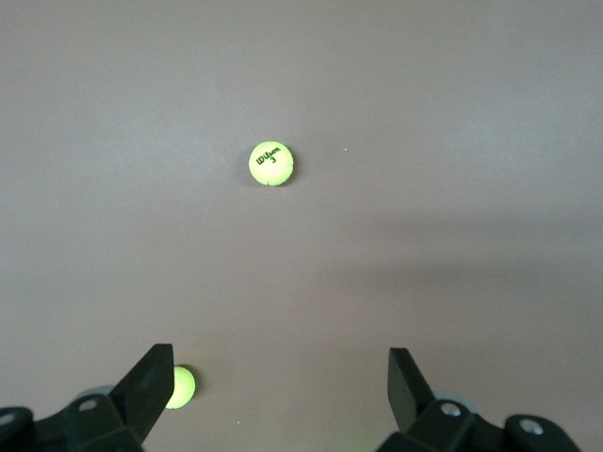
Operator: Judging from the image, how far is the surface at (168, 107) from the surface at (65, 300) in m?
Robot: 0.389 m
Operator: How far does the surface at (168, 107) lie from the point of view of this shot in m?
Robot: 0.601 m
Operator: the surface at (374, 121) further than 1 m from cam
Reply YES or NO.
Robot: NO
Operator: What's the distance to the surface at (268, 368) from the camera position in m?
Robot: 0.659 m
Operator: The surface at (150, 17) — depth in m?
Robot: 0.582 m
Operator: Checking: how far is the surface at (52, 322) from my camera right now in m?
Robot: 0.654 m
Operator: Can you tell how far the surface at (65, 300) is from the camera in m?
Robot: 0.648 m
